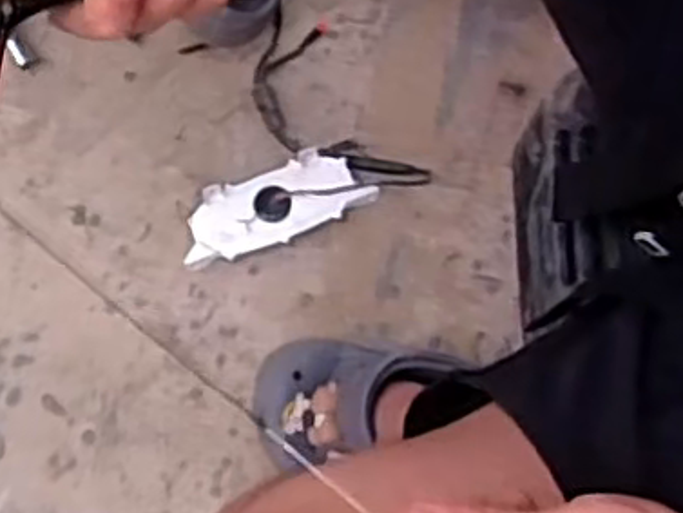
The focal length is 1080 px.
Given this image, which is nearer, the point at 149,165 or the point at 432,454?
the point at 432,454

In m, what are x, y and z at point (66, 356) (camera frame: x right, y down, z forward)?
(-0.208, 0.075, 0.812)

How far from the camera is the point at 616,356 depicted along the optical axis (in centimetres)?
46.3

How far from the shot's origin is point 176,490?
79.4 cm

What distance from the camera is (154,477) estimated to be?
79.6cm

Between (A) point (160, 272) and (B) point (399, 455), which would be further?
(A) point (160, 272)

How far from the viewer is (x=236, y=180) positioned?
0.844 metres

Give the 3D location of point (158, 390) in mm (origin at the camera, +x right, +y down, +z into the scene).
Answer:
(-137, 100, 810)

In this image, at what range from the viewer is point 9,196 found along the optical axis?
82.8cm

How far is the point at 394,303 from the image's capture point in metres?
0.827

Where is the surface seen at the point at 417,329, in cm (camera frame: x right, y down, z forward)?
(5.7, 5.4, 82.4)

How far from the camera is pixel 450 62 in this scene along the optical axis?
0.868 m

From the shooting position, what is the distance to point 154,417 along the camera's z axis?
80.4 centimetres

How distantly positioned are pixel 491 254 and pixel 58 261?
331mm

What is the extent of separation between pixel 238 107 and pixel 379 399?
27.6 centimetres

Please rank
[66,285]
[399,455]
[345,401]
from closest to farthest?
[399,455], [345,401], [66,285]

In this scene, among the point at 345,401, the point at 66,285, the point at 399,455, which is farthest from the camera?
the point at 66,285

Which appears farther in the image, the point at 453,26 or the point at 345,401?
the point at 453,26

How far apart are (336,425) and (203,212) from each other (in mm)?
193

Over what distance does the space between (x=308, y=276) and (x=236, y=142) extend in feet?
0.395

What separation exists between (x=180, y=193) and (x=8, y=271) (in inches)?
5.70

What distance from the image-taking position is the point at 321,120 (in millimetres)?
851

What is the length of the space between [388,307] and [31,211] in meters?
0.285
